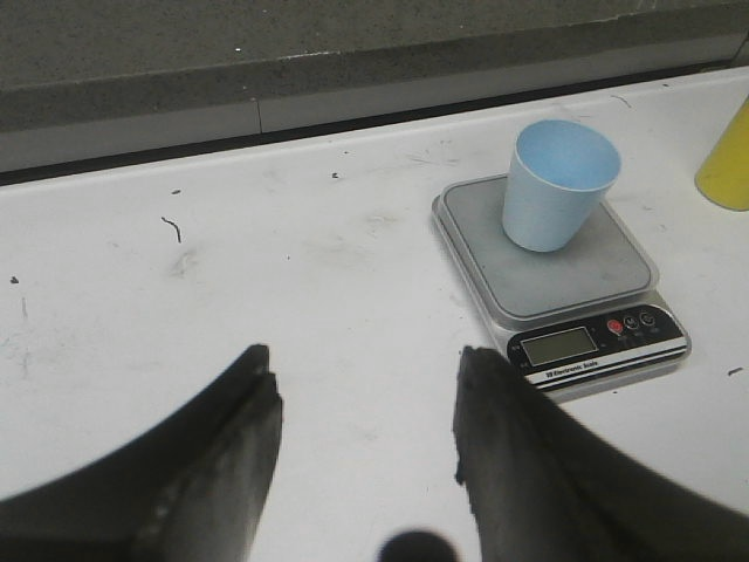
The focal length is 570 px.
Query: From this camera angle, which side of the cup seen at (565, 164) should you search to find the yellow bottle seen at (721, 178): left or right?
Result: right
Query: With the origin at the cup seen at (565, 164) and x increasing to the left in the image, is the yellow bottle seen at (721, 178)'s x coordinate positive or negative?
Result: negative
